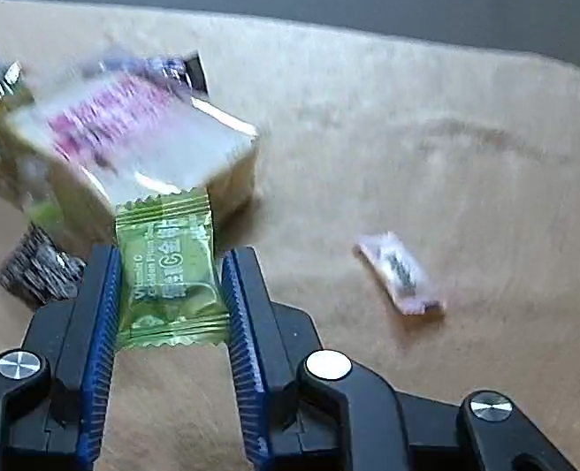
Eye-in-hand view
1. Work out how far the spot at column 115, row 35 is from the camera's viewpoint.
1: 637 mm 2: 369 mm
2
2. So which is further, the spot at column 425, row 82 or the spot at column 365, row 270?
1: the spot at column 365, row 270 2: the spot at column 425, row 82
2
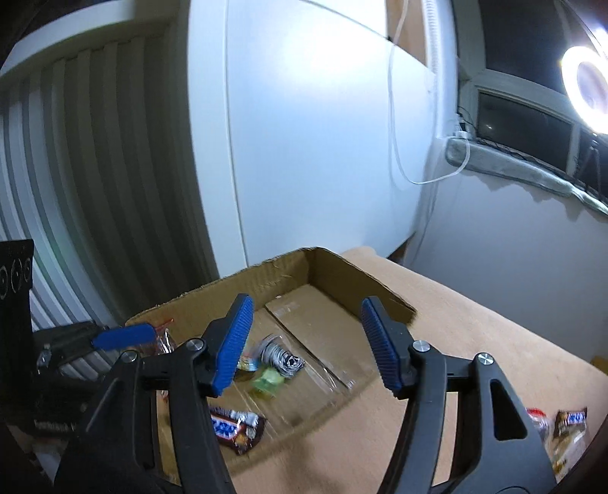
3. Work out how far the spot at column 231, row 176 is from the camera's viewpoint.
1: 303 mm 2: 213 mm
2
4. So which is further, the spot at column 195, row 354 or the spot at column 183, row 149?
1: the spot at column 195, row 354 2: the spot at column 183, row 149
2
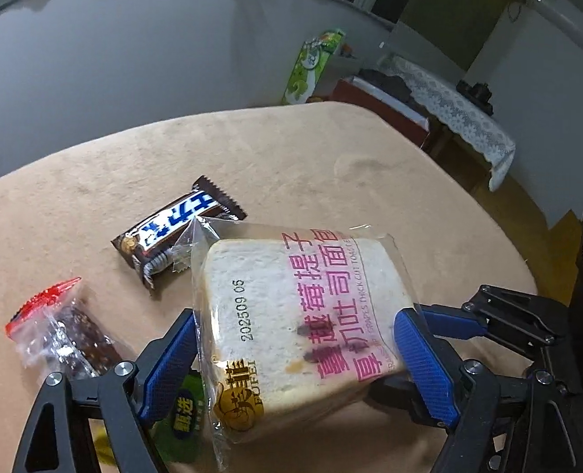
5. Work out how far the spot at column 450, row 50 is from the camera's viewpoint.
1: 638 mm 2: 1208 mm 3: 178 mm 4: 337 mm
2
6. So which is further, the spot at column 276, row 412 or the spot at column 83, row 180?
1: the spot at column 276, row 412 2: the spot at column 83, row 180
2
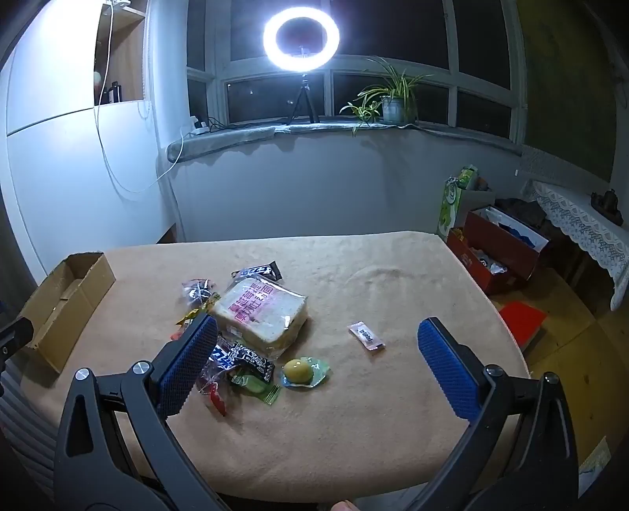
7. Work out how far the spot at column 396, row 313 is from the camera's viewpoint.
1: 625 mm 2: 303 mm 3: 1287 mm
2
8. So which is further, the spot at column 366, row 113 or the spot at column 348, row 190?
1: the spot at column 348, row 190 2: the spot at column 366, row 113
1
